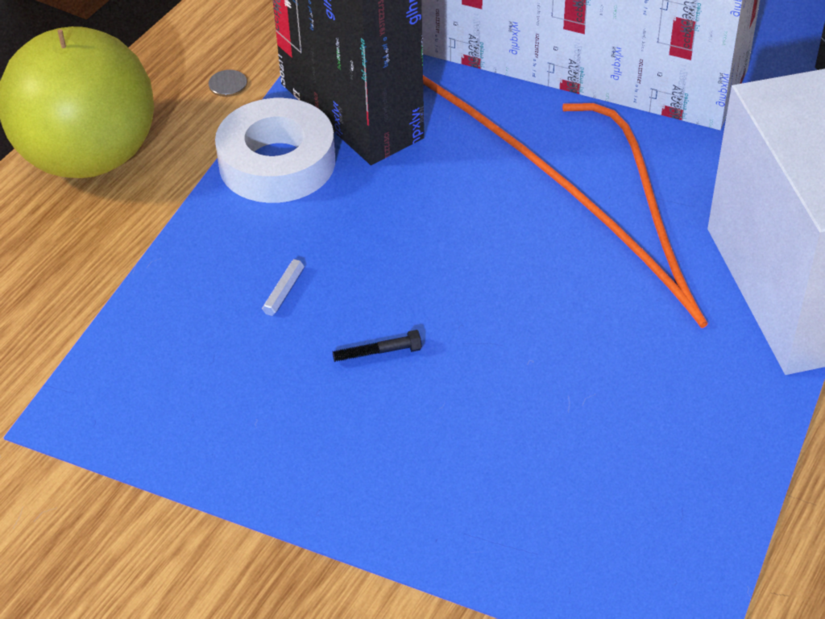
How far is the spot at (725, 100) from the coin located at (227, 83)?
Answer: 0.280 m
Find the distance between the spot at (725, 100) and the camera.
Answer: 0.842 m
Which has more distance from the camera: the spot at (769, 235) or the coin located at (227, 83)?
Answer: The coin located at (227, 83)
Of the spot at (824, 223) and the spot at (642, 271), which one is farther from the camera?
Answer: The spot at (642, 271)
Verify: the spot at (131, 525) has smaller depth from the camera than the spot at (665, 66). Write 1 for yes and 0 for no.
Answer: 1
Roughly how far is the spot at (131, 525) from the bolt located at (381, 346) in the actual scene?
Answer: 0.146 m
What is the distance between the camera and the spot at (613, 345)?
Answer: 0.754 m
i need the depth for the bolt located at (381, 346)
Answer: 0.747 m
